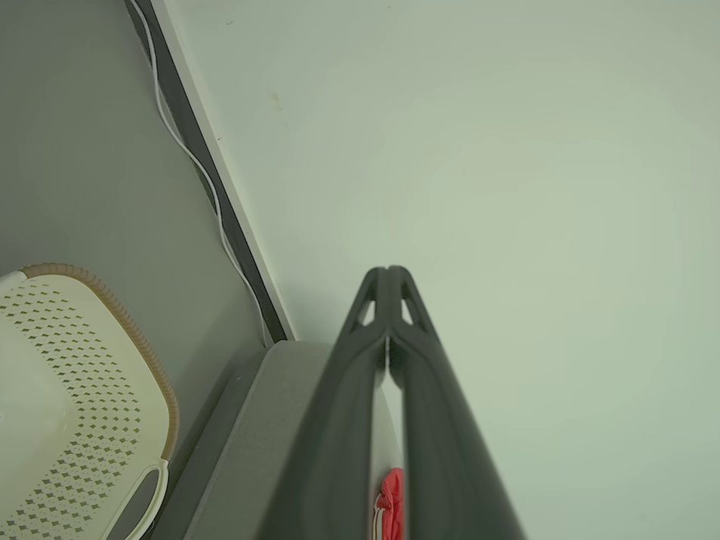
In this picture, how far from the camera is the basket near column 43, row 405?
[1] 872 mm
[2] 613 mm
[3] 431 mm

3

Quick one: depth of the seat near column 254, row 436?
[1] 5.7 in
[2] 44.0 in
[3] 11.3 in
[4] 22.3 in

4

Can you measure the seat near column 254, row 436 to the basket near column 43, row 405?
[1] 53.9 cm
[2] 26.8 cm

2

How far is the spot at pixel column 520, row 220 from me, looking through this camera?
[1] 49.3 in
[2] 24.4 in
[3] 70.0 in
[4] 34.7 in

2

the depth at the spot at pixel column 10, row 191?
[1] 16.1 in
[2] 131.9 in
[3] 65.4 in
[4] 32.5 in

1

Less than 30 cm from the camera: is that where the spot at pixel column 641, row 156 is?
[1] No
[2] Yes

1

